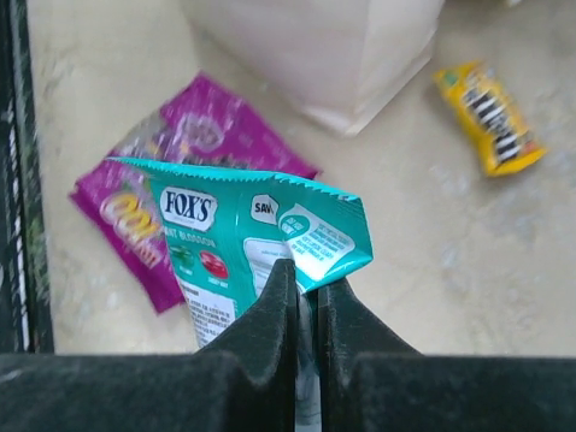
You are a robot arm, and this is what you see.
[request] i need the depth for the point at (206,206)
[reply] 0.17m
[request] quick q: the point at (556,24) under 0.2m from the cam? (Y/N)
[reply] N
